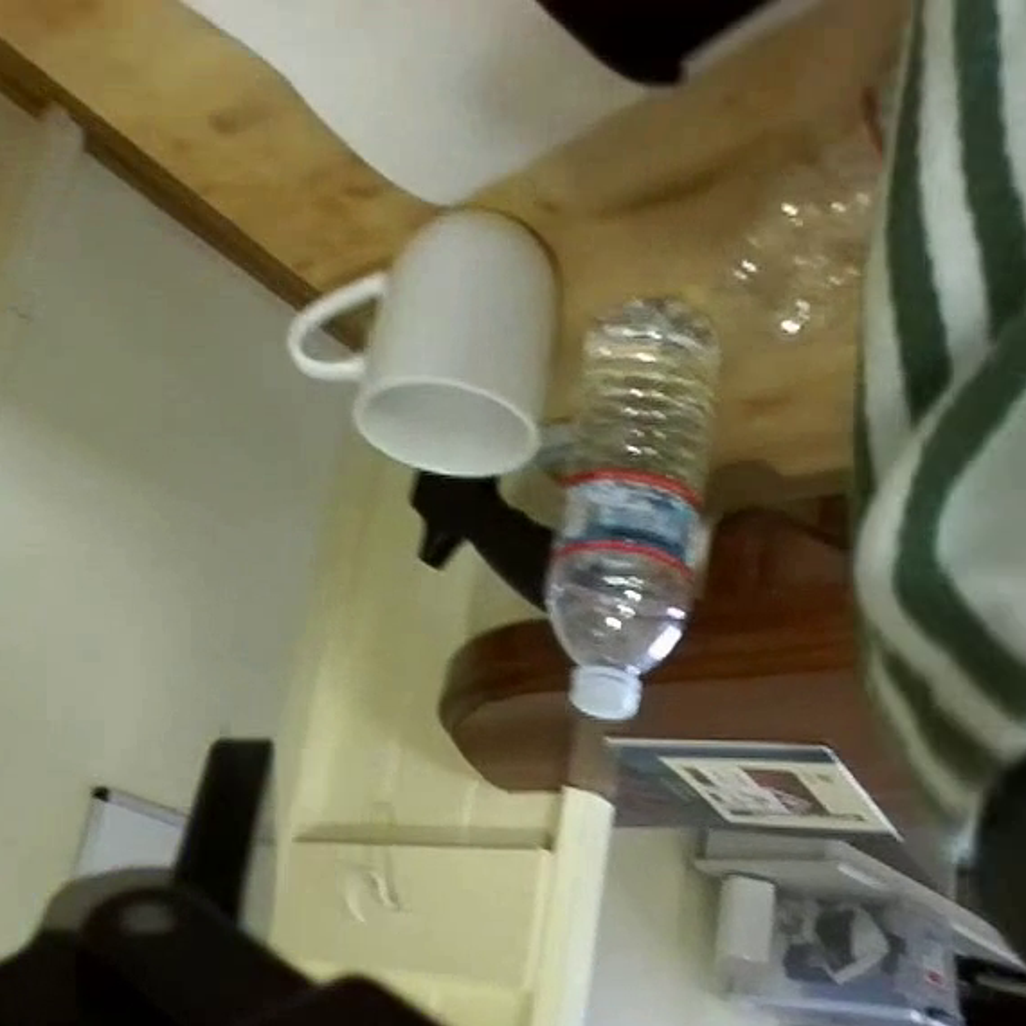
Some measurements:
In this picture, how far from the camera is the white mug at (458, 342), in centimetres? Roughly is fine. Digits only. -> 55
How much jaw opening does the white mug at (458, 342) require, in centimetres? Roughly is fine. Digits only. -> 11
